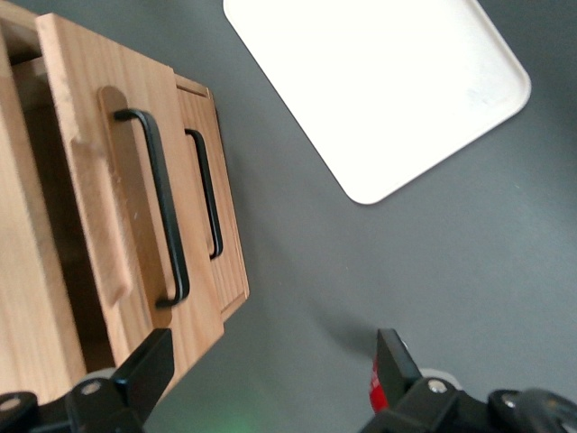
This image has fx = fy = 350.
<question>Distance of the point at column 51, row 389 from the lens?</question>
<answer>262 mm</answer>
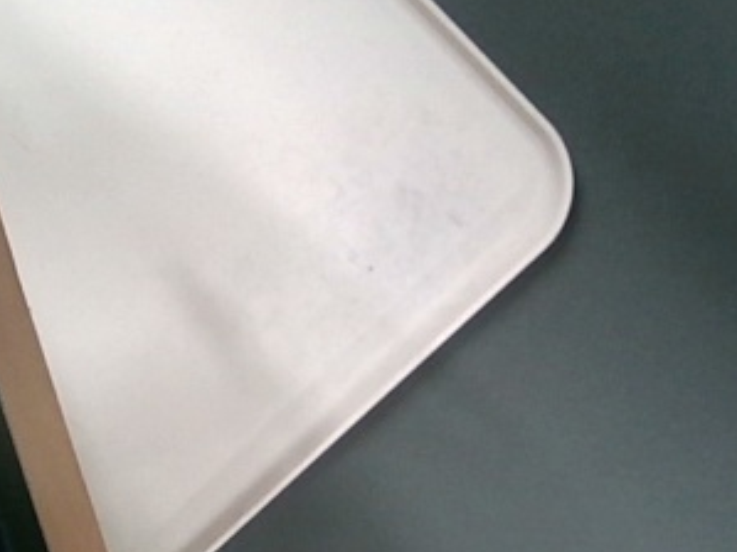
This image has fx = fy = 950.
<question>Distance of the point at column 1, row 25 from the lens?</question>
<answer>409 mm</answer>
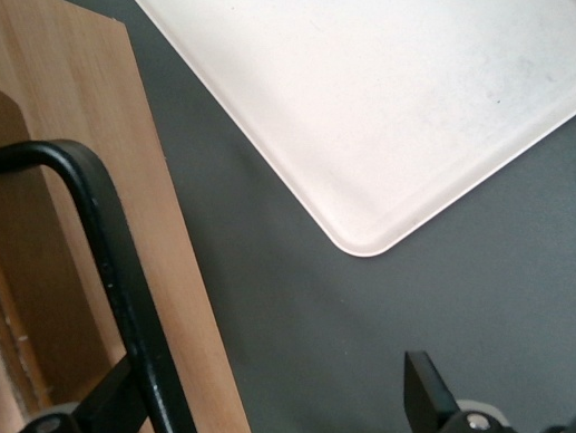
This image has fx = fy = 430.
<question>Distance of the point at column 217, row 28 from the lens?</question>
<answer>375 mm</answer>
